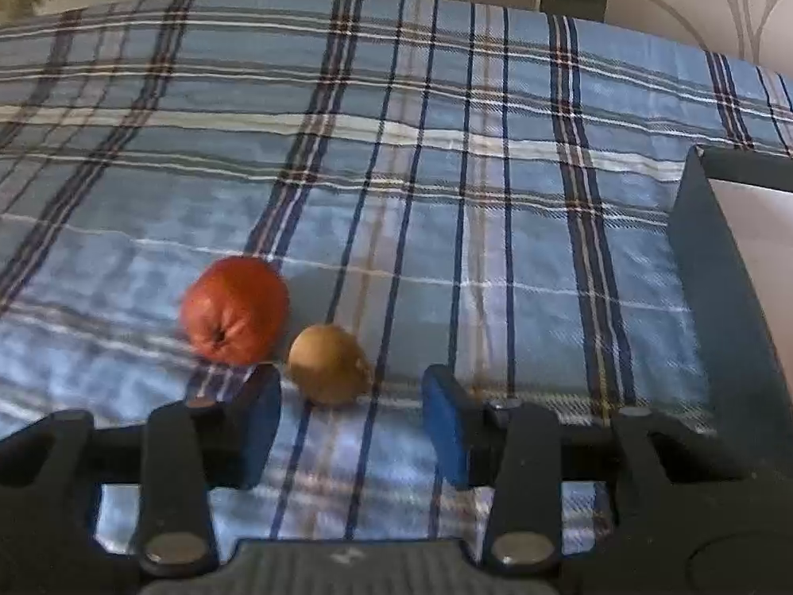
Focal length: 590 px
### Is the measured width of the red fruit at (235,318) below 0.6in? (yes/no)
no

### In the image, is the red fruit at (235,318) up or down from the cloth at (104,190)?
down

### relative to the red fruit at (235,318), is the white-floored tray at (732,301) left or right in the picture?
right

